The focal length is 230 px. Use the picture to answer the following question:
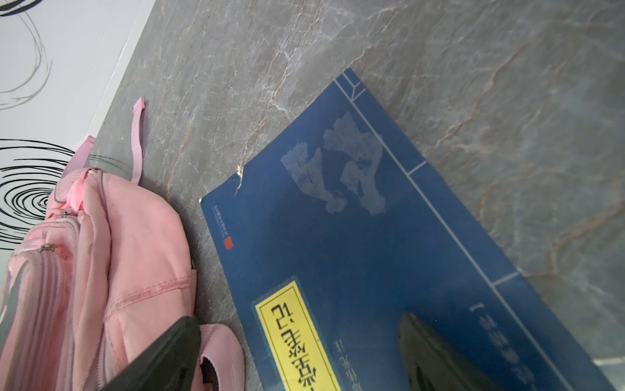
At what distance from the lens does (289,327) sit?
12.1 cm

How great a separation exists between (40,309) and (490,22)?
0.317m

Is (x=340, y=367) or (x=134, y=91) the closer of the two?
(x=340, y=367)

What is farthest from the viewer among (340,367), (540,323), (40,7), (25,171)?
(25,171)

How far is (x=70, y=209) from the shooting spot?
206 millimetres

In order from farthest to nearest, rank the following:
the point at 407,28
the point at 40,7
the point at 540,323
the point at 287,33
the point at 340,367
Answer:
the point at 40,7 → the point at 287,33 → the point at 407,28 → the point at 340,367 → the point at 540,323

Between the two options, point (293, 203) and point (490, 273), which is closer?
point (490, 273)

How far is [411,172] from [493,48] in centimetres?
6.1

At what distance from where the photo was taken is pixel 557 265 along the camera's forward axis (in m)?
0.086

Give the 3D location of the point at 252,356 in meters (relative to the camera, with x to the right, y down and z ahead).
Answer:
(-0.034, 0.084, 0.127)

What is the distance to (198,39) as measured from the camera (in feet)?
0.822

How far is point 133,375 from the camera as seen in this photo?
6.0 centimetres

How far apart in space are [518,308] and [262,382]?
0.393 feet

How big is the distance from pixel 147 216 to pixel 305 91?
0.163 meters

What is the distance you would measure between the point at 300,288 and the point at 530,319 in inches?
3.50

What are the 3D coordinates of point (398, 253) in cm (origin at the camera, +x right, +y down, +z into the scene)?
(3.7, 2.4, 10.4)

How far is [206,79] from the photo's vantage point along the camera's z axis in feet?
0.753

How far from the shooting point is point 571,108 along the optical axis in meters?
0.091

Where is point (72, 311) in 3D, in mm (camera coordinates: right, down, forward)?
(-169, 76, 151)

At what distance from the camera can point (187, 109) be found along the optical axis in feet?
0.798

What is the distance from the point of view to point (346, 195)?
0.394 ft

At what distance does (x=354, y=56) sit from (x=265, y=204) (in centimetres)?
10.1
